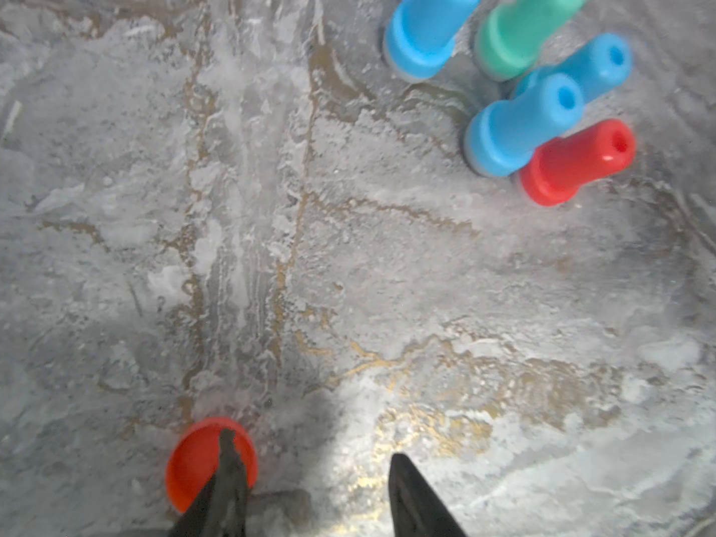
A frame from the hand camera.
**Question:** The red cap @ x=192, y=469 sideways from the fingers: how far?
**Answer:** 0.038 meters left

